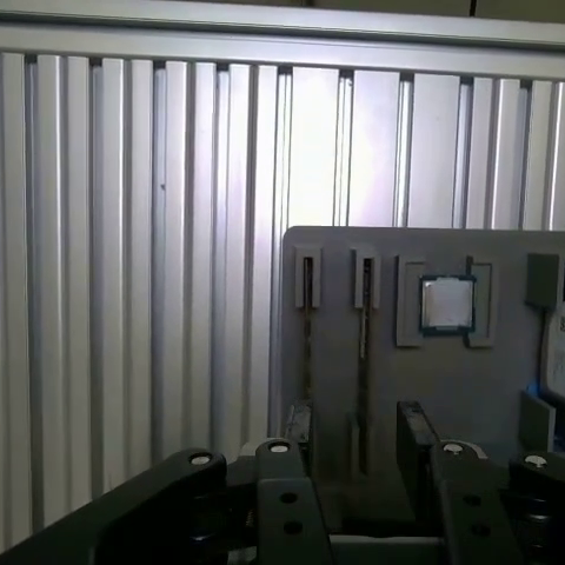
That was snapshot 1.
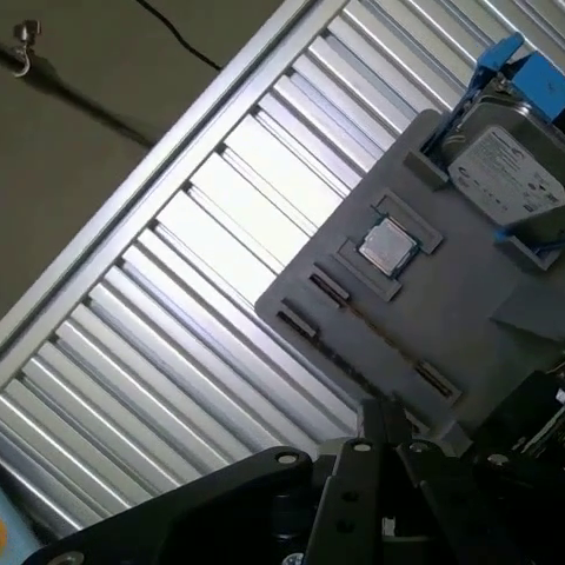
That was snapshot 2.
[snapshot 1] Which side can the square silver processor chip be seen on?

right

